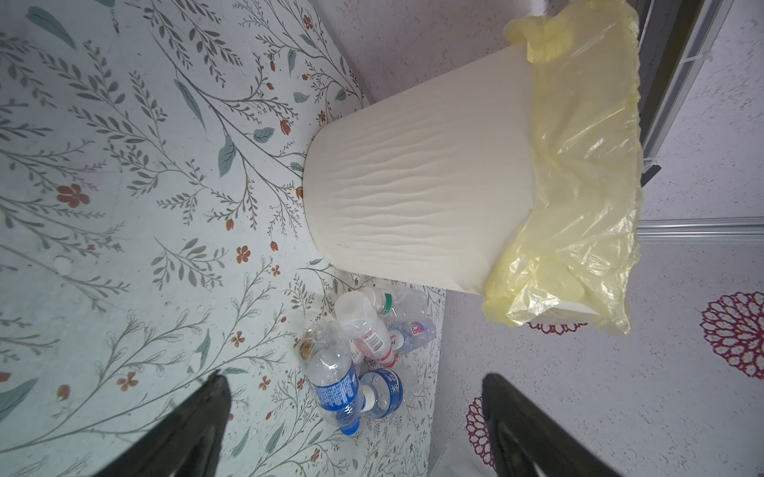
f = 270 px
The alignment correction needed for the blue cap @ (351,429) in the gripper's own frame is 0.8 centimetres to the left and 30.0 centimetres down.
The lateral move that lines the hand up with the blue-capped bottle @ (324,345) is 3.8 centimetres to the left.
The lateral move that lines the hand up with the yellow bag @ (571,255) is 15.2 centimetres to the right.
